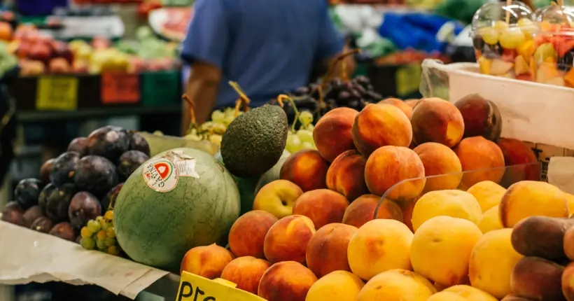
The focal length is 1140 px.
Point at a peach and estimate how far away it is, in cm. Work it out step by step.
Position in the image: (532, 202)
Edges: (498, 208), (566, 198)
Span in the image = √((566 - 498)² + (208 - 198)²) = 69 px
Actual span ≈ 7.4 cm
Distance from the camera = focal length × actual span / span in the image = 1140 × 7.4 / 69 = 122.3 cm
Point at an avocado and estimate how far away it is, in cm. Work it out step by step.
Position in the image: (255, 141)
Edges: (230, 171), (281, 108)
Span in the image = √((281 - 230)² + (171 - 108)²) = 81 px
Actual span ≈ 11.0 cm
Distance from the camera = focal length × actual span / span in the image = 1140 × 11.0 / 81 = 154.8 cm
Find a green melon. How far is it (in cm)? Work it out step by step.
Position in the image: (174, 207)
Edges: (120, 245), (227, 172)
Span in the image = √((227 - 120)² + (245 - 172)²) = 130 px
Actual span ≈ 16.9 cm
Distance from the camera = focal length × actual span / span in the image = 1140 × 16.9 / 130 = 148.2 cm
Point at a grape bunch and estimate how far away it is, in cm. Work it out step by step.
Position in the image: (100, 234)
Edges: (95, 218), (108, 253)
Span in the image = √((108 - 95)² + (253 - 218)²) = 37 px
Actual span ≈ 5.1 cm
Distance from the camera = focal length × actual span / span in the image = 1140 × 5.1 / 37 = 157.1 cm
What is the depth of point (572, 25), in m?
1.56
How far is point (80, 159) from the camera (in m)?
1.66
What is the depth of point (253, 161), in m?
1.54
